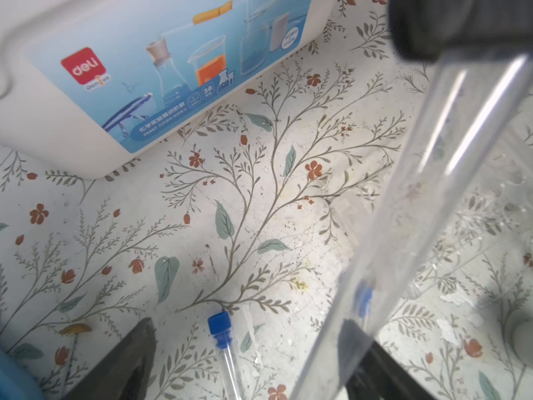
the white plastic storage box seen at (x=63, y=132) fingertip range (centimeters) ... 14.7
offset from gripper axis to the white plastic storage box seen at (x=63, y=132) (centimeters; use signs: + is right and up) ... [-10.8, 6.1]
